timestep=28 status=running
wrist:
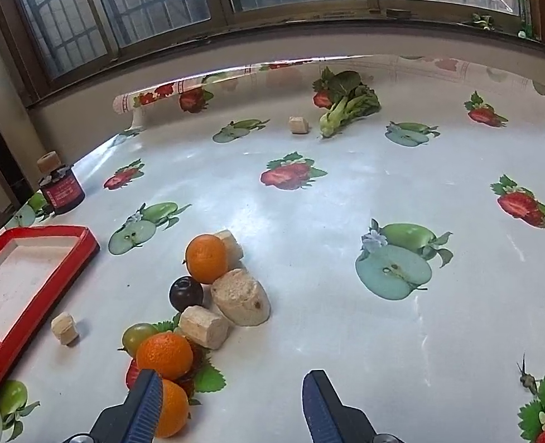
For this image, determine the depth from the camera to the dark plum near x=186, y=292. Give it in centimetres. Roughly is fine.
24 centimeters
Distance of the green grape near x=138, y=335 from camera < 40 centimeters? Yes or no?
Yes
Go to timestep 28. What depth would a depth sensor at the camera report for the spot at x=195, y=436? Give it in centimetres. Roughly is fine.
17 centimeters
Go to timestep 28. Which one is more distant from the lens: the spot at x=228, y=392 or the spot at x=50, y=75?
The spot at x=50, y=75
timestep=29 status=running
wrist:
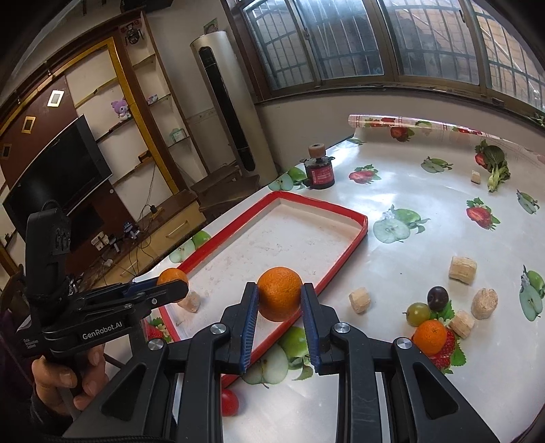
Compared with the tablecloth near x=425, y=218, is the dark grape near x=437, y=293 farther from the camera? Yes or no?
No
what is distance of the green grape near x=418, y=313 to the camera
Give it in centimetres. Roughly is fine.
17 centimeters
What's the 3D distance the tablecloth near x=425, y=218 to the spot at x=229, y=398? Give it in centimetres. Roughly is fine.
36 centimeters
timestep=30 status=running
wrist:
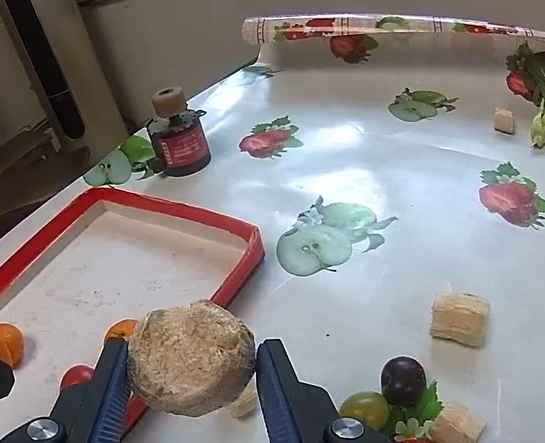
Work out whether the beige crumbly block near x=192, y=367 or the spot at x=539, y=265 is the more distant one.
The spot at x=539, y=265
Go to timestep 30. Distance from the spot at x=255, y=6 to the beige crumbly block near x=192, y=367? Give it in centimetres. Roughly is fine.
157 centimeters
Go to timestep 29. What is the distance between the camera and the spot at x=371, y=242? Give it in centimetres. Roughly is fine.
28 centimeters
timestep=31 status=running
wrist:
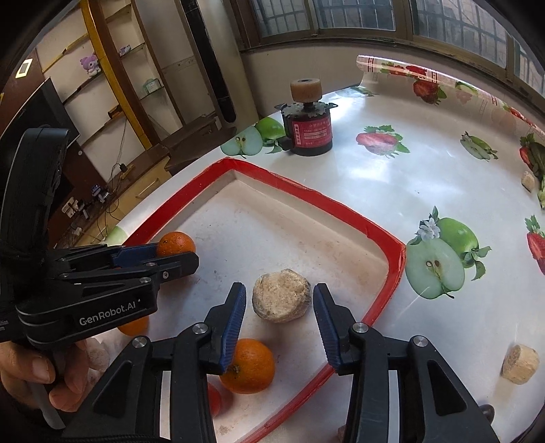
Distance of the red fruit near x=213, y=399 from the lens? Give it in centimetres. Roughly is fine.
9 centimeters
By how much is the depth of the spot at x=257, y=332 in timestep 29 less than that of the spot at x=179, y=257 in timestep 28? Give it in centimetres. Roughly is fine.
7 centimeters
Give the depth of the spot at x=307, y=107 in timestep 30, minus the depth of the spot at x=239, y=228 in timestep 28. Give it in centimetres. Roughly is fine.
19 centimeters
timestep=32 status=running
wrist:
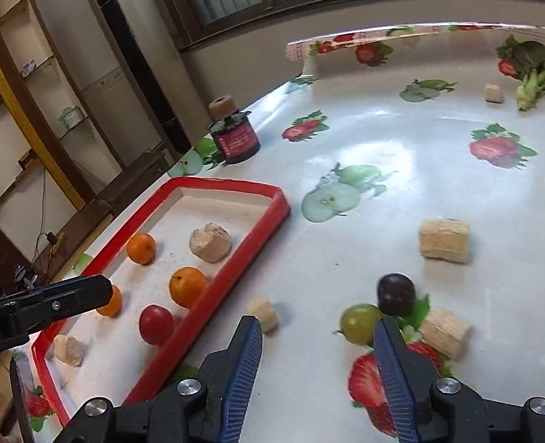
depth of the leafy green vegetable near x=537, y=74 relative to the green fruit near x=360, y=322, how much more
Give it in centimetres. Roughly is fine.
13 centimeters
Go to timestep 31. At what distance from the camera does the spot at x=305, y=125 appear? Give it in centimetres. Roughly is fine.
21 centimeters
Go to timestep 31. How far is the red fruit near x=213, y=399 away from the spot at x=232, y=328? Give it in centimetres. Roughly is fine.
6 centimeters
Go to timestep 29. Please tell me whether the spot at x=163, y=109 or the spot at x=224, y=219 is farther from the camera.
The spot at x=163, y=109
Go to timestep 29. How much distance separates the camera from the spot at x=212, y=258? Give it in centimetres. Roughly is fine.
35 centimeters
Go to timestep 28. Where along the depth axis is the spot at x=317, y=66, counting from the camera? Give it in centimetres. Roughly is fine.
55 centimeters
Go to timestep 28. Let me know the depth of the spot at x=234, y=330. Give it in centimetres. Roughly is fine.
23 centimeters
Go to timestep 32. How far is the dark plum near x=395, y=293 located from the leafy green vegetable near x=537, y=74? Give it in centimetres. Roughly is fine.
41 centimeters
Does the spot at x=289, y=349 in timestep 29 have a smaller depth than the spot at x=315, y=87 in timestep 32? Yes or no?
Yes
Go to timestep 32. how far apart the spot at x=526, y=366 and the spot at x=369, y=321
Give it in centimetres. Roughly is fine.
10 centimeters
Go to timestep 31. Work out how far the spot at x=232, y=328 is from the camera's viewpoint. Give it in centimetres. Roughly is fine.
9 centimeters
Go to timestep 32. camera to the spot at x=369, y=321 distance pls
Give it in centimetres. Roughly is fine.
18 centimeters
